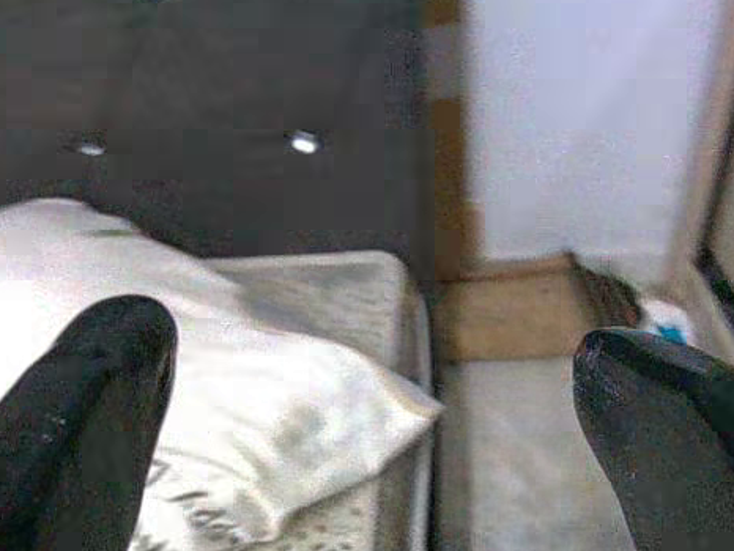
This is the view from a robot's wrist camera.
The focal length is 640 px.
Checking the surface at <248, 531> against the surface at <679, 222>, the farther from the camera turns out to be the surface at <679, 222>.
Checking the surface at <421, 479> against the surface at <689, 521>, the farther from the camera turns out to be the surface at <421, 479>.
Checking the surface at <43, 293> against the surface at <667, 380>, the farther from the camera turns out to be the surface at <43, 293>.
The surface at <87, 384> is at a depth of 7 centimetres.
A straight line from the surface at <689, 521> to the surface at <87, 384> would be 7 centimetres long.
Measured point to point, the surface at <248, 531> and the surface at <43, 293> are 28 centimetres apart.
